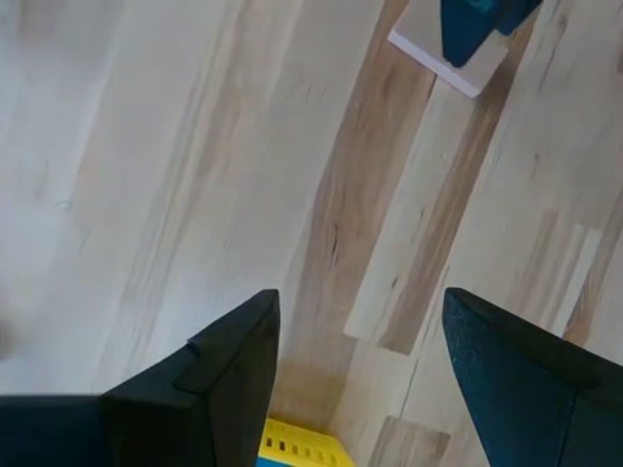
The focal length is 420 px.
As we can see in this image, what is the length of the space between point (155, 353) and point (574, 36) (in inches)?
12.51

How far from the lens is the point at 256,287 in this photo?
0.837ft

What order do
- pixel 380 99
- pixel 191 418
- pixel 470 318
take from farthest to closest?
1. pixel 380 99
2. pixel 470 318
3. pixel 191 418

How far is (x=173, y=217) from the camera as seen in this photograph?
0.252 metres

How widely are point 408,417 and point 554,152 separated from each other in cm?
18.8

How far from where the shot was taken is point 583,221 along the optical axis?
25.3 cm

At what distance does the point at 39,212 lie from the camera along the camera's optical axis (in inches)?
9.88

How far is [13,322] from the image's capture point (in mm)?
255

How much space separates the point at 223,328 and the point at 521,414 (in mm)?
56

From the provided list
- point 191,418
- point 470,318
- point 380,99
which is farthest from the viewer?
point 380,99

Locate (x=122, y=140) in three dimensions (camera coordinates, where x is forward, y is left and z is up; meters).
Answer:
(0.249, 0.110, 0.054)

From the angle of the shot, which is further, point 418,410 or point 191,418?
point 418,410

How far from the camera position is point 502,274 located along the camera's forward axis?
255 mm

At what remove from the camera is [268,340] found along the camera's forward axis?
0.089 m

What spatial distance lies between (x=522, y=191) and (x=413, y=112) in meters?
0.083

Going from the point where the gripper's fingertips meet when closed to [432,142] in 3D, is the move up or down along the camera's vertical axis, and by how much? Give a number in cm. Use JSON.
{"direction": "up", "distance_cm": 7.5}

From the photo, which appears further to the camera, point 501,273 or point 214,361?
point 501,273

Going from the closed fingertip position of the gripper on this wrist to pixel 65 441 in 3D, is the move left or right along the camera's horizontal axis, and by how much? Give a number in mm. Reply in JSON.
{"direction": "left", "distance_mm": 36}

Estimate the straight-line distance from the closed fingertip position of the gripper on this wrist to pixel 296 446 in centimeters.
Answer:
15.2

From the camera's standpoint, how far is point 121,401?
3.9cm

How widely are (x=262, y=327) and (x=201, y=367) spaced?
20mm

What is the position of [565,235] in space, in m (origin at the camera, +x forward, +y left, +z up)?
(0.254, -0.158, -0.001)

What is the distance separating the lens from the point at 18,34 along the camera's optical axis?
24.4cm

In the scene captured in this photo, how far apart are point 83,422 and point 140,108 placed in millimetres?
243

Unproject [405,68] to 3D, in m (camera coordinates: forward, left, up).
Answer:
(0.247, -0.056, 0.098)

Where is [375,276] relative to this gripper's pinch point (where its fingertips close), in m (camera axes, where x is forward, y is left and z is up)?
(0.146, -0.025, -0.006)
